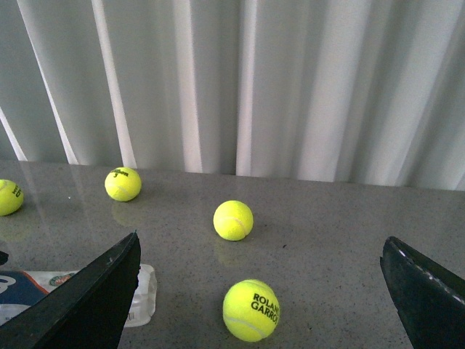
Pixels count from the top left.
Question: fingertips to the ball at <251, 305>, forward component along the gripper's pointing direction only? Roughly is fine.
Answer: ~126 mm

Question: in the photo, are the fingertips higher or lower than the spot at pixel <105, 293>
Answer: higher

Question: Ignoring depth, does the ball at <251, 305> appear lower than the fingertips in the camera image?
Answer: yes

